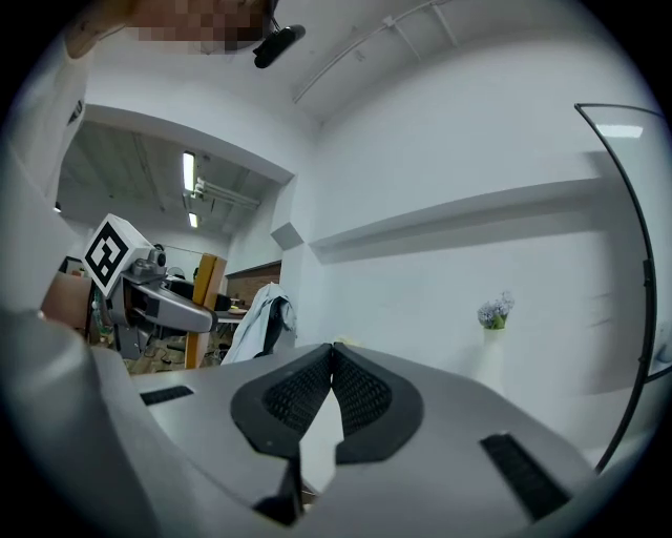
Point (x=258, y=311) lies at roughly 853 mm from the camera.
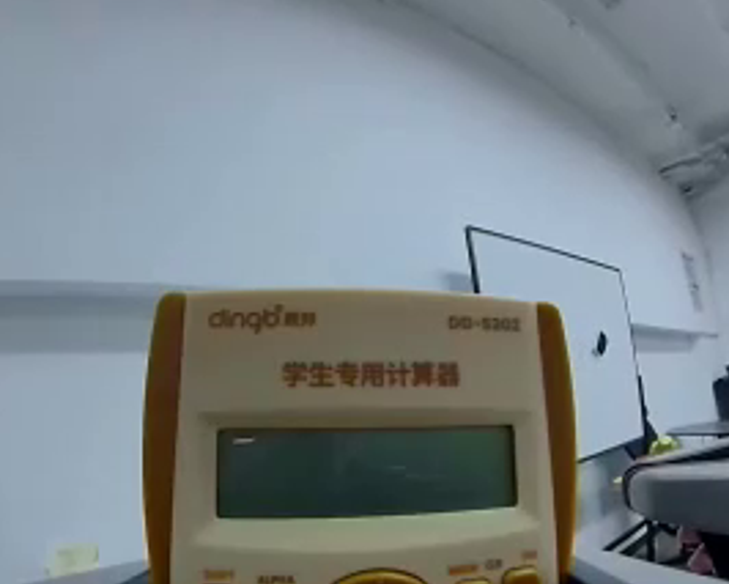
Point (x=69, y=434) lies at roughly 891 mm from the camera.
